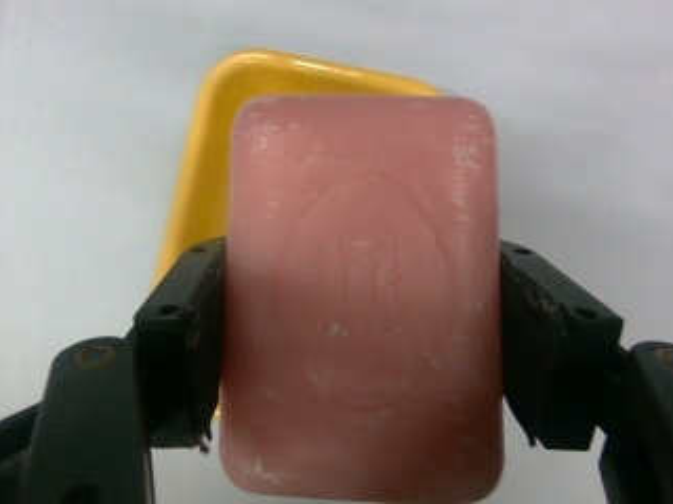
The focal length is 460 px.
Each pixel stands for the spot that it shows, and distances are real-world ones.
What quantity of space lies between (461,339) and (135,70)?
7.26 inches

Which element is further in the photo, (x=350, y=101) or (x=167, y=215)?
(x=167, y=215)

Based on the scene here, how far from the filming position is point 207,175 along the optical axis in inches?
6.37

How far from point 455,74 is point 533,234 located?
0.074 m

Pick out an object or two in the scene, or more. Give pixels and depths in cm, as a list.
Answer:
- yellow soap dish (211, 156): 16.2 cm

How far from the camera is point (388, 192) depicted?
0.073 meters

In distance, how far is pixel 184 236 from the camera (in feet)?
0.522

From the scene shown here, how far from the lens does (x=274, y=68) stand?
0.157m

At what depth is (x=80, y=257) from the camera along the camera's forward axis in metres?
0.191

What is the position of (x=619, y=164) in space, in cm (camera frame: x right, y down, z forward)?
(11.5, -3.6, 19.3)

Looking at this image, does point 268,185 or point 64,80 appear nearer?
point 268,185

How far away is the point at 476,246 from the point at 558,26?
0.166 meters

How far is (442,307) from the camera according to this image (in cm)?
7.2

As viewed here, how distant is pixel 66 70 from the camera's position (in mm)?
192

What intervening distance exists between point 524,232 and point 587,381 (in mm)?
132

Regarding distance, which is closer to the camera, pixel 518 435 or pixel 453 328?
pixel 453 328

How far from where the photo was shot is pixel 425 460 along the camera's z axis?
0.070m

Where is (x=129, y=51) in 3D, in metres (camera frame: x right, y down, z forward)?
(-0.090, -0.087, 0.192)
